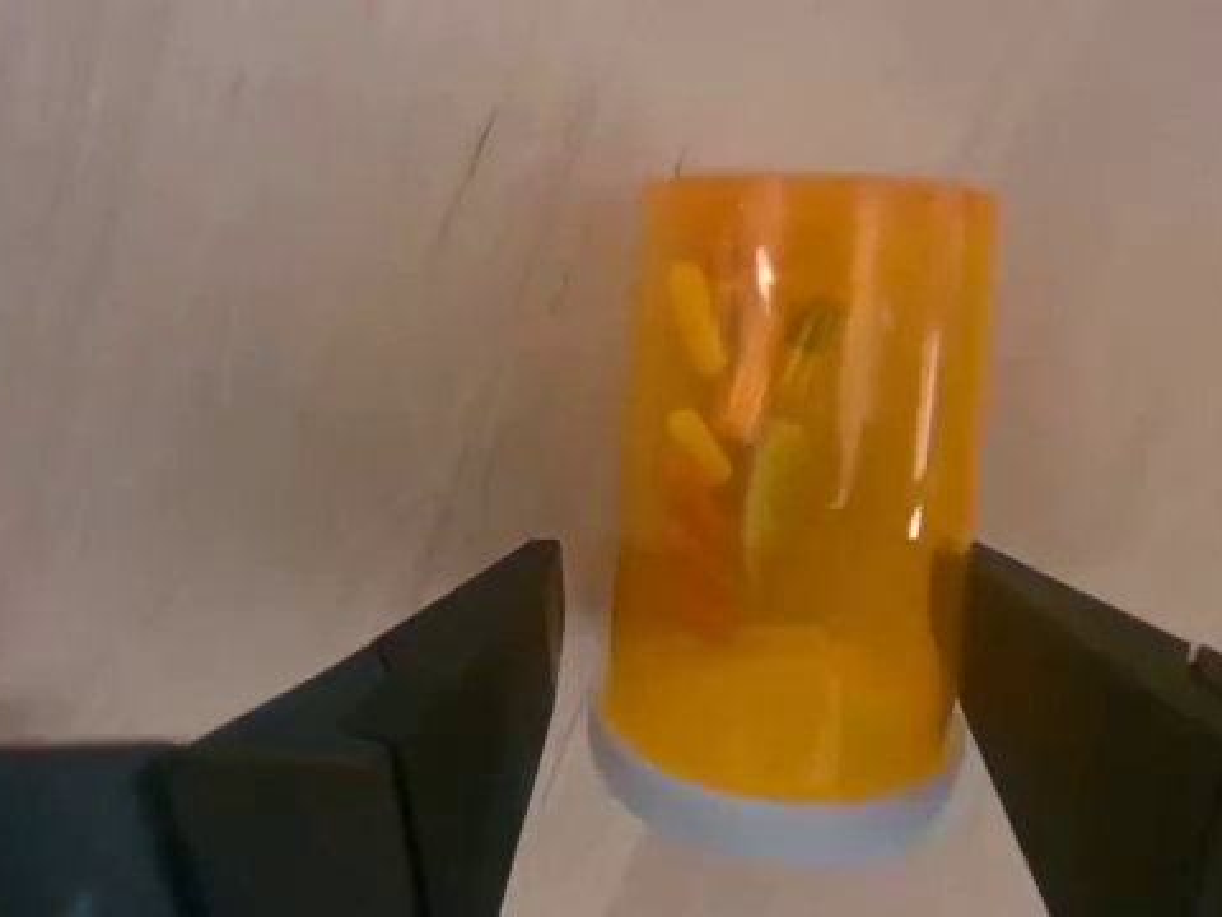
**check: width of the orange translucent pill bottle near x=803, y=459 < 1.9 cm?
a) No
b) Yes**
a) No

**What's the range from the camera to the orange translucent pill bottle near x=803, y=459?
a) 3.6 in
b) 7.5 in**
a) 3.6 in

